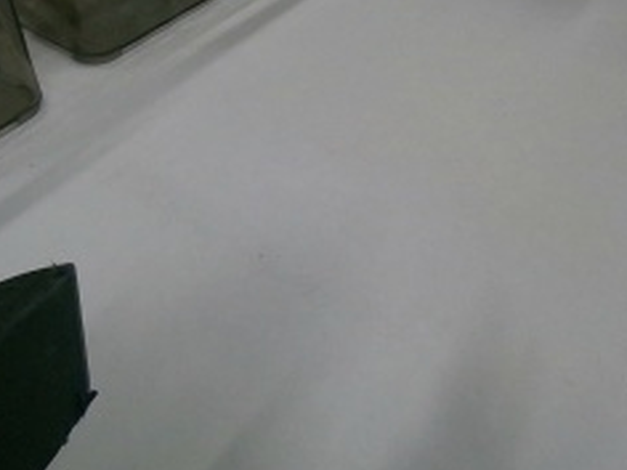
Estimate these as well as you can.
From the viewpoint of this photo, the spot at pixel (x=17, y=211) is 170 millimetres away.
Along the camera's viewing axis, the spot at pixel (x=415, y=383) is 146 millimetres out.
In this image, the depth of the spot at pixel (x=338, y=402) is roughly 141 millimetres.
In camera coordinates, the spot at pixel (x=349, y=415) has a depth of 139 millimetres.
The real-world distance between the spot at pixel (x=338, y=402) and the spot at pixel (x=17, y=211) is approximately 109 millimetres.
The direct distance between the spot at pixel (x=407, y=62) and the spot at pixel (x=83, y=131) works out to 130 millimetres.
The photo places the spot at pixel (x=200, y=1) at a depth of 247 millimetres.
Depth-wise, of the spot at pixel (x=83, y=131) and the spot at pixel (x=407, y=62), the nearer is the spot at pixel (x=83, y=131).
